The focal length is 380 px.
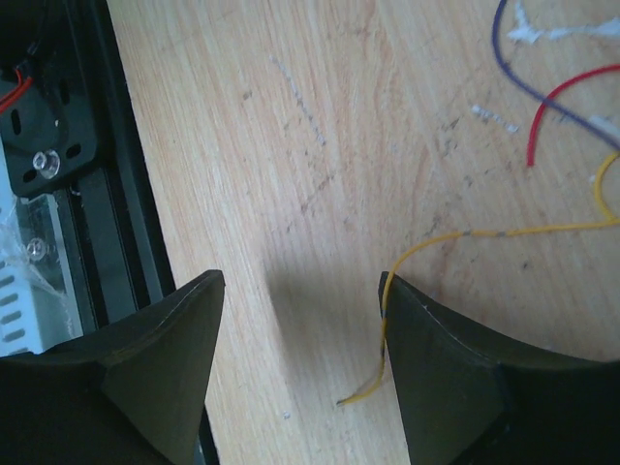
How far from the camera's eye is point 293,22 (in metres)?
0.180

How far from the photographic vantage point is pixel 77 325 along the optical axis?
20.4cm

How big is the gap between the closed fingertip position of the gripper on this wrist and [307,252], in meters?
0.024

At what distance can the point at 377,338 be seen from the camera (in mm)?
159

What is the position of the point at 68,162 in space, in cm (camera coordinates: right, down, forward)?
(-13.2, -3.9, 20.3)

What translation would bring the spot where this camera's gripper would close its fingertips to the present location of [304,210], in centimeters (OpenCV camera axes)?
(0.2, -2.9, 2.3)

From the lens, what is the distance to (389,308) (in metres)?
0.134

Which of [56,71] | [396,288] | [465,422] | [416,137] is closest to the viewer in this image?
[465,422]

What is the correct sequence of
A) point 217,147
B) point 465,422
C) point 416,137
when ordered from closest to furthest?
point 465,422 → point 416,137 → point 217,147

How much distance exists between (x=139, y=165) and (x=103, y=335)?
14.4 cm

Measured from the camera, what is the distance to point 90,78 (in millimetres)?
206

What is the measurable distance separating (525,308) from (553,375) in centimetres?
11.3

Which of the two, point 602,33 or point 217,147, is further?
point 217,147

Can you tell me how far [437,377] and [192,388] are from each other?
7.0 centimetres

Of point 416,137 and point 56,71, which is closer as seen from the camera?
point 416,137

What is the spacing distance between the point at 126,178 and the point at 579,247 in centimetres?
21.1

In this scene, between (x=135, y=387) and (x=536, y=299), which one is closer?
(x=135, y=387)

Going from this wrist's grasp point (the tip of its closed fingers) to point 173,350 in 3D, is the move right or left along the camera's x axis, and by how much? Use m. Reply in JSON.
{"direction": "left", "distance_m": 0.029}

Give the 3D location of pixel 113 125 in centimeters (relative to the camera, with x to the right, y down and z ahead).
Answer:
(-10.8, -6.0, 20.6)

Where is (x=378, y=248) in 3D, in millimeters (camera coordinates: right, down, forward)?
(28, 6, 160)

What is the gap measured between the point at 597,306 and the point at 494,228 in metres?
0.044

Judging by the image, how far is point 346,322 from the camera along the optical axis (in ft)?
0.535

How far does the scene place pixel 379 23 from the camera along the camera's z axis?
0.165 meters

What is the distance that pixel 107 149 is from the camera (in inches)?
7.96

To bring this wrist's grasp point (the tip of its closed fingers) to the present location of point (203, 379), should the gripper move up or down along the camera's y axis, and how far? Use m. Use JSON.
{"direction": "down", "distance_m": 0.028}

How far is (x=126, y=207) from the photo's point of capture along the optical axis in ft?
0.669

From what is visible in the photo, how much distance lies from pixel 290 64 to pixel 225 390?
15.8 cm
